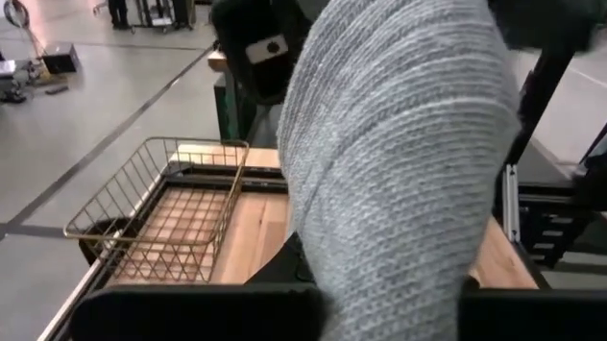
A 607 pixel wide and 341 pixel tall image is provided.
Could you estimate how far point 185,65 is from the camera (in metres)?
4.149

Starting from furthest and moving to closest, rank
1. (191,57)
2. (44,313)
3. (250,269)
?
(191,57), (44,313), (250,269)

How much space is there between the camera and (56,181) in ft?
7.017

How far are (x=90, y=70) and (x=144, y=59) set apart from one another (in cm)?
69.8

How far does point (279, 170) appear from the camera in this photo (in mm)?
778

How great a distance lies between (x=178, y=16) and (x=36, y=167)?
3.600m

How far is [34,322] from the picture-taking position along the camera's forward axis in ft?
4.366

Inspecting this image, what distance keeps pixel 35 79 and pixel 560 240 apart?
457.4cm

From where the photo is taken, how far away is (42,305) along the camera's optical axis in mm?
1394

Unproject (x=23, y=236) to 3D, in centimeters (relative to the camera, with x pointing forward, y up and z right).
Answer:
(172.3, -37.1, -156.3)

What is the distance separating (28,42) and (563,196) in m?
5.370

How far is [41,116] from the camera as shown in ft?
9.476

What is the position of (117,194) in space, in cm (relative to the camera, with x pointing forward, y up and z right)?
(198.6, -15.5, -119.2)

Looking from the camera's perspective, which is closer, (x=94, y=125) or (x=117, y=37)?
(x=94, y=125)

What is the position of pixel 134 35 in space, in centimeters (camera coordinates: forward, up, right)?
(478.3, 208.7, -260.0)

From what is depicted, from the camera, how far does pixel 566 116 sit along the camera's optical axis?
9.538 ft

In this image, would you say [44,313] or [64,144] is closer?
[44,313]

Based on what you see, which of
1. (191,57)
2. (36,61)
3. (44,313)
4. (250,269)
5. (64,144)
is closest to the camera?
(250,269)

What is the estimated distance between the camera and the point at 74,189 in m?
2.070

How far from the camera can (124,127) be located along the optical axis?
2.783 m

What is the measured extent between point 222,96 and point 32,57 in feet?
9.950

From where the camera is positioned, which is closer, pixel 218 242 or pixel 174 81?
pixel 218 242

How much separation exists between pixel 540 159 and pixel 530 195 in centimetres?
258.2
